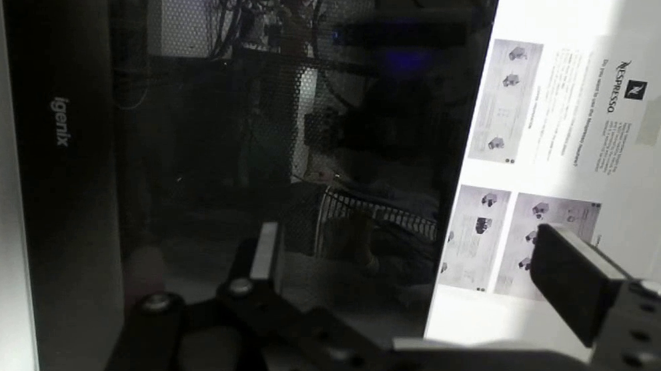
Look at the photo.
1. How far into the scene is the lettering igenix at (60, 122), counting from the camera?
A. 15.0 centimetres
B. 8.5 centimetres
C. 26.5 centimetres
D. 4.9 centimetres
C
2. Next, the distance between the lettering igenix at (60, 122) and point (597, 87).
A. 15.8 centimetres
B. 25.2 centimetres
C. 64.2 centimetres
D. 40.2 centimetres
C
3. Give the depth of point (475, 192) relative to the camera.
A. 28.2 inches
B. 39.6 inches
A
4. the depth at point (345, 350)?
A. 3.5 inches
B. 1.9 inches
A
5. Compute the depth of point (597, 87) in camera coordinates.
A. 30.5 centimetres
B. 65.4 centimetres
B
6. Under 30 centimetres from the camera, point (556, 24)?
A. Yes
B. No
B
